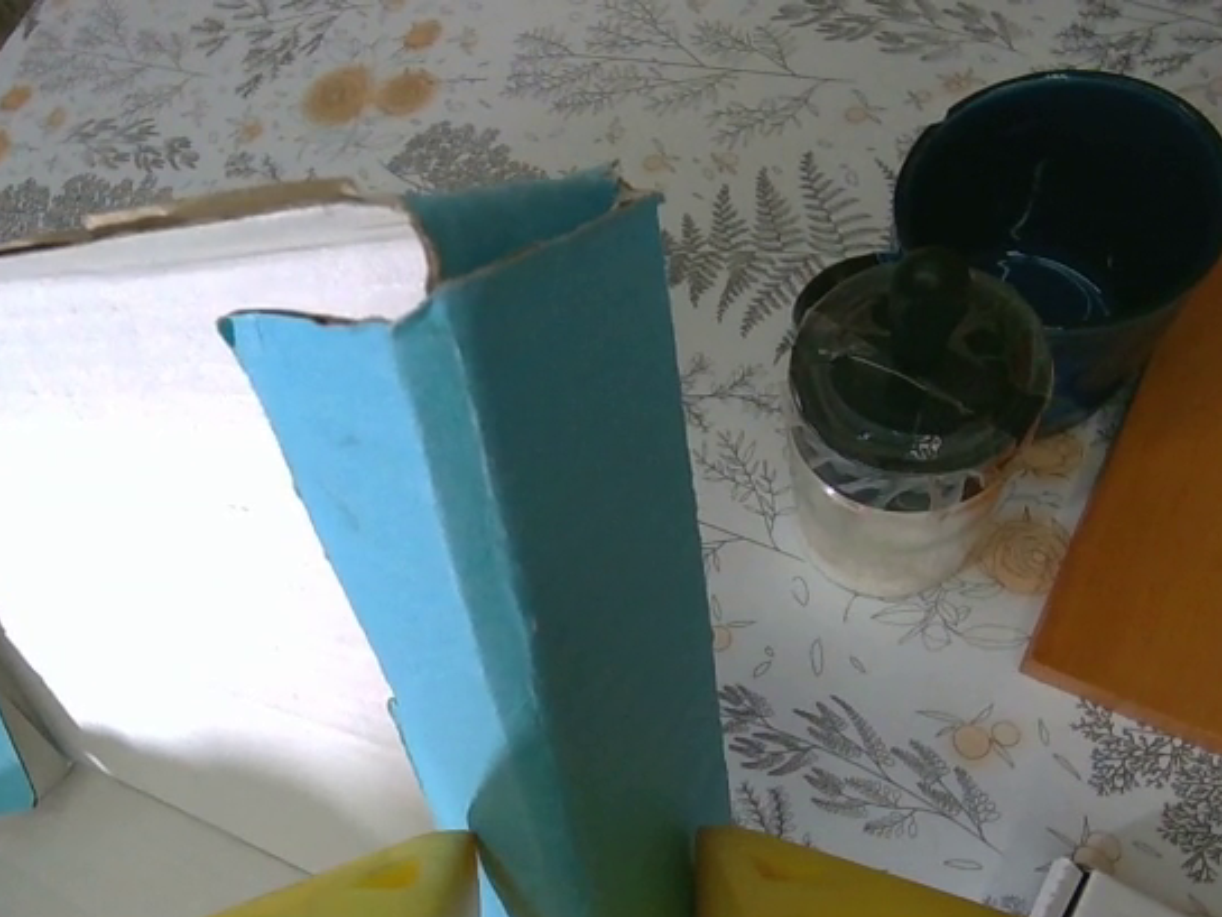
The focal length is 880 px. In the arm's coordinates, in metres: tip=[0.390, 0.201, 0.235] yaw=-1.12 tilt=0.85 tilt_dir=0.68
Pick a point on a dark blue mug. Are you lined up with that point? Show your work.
Dark blue mug: at (1077, 184)
Going straight down, the gripper lands at: (585, 870)
Error right in the picture ≈ 0.129 m
Error up in the picture ≈ 0.202 m
Picture right, in the arm's axes = (cos(yaw), sin(yaw)) = (cos(-1.12), sin(-1.12)) = (0.436, -0.900)
Picture up, in the arm's axes = (-sin(yaw), cos(yaw)) = (0.900, 0.436)
Move = error right * picture right + error up * picture up = 0.129 * (0.436, -0.900) + 0.202 * (0.900, 0.436) = (0.238, -0.028) m
New position = tip + move = (0.390, 0.201) + (0.238, -0.028) = (0.628, 0.173) m
Length of the move = sqrt(0.238^2 + (-0.028)^2) = 0.240 m
Lined up (within 0.02 m)? 0.240 >= 0.02, so no
